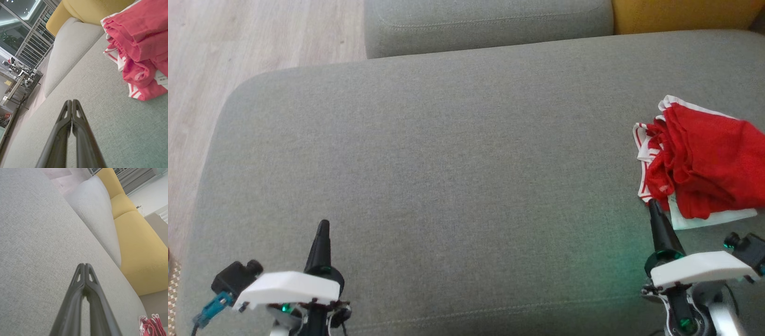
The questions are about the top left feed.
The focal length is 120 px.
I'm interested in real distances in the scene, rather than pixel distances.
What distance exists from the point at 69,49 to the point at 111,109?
63.2cm

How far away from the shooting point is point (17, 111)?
2.969 m

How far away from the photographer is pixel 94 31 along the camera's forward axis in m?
0.666

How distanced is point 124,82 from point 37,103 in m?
2.069

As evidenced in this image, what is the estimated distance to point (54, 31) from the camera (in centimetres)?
282.2

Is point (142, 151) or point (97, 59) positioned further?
point (97, 59)

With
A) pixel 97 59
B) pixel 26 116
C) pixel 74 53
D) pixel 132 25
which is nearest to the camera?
pixel 132 25

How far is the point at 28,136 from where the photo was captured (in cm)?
40.4

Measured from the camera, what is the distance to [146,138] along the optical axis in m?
0.150

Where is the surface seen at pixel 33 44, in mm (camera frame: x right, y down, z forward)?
(-1765, -1385, 3975)

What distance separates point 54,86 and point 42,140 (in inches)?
16.97

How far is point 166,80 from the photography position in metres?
0.159

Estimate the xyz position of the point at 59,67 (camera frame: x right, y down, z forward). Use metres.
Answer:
(-0.157, -0.103, 0.731)

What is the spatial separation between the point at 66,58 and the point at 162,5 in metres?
0.617

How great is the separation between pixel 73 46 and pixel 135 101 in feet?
2.104

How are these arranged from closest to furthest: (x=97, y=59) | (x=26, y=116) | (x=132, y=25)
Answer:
(x=132, y=25) → (x=97, y=59) → (x=26, y=116)

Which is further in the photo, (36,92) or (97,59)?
(36,92)

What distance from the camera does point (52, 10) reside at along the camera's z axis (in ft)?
11.368

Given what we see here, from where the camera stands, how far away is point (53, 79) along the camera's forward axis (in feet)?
2.355

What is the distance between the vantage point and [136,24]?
0.461 feet

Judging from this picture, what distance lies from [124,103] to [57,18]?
2.953m

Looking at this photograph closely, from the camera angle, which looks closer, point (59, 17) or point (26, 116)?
point (26, 116)

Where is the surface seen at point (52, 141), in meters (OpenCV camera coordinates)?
(-0.017, 0.031, 0.058)
